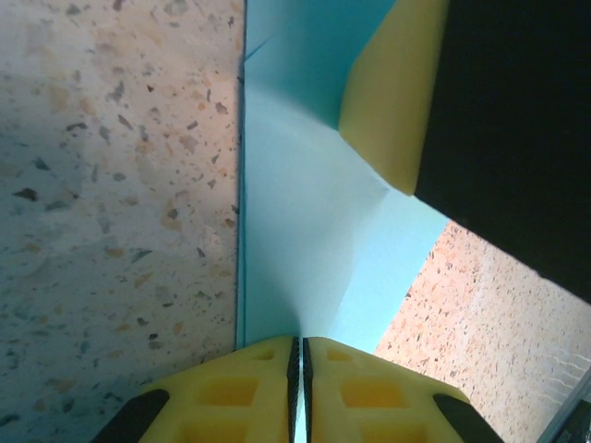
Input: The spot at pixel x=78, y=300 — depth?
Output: 6.2 cm
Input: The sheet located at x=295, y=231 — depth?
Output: 9.1 cm
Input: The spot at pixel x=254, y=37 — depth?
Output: 7.5 cm
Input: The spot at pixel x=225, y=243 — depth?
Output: 7.9 cm
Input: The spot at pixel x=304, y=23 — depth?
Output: 8.1 cm
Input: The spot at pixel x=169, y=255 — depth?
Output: 7.1 cm
